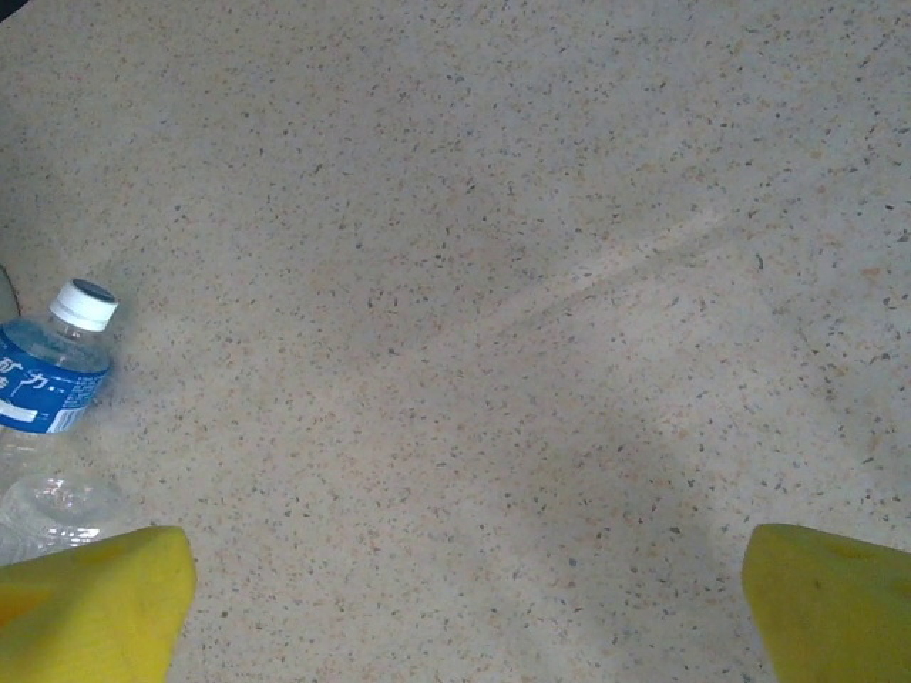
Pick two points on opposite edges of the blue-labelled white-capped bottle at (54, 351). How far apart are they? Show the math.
Actual span ≈ 9.0 cm
Edge pixels: (43, 433), (63, 286)
Span in the image = √((63 - 43)² + (433 - 286)²) = 148 px
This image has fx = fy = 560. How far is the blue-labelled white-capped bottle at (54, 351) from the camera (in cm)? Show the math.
Depth = focal length · actual span / span in the image = 560 · 9.0 / 148 = 34.1 cm
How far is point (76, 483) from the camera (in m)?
0.35
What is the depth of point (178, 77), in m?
0.40
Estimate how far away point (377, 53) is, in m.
0.35
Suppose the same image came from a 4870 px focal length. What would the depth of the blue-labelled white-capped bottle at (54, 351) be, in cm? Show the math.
Depth = focal length · actual span / span in the image = 4870 · 9.0 / 148 = 296.1 cm
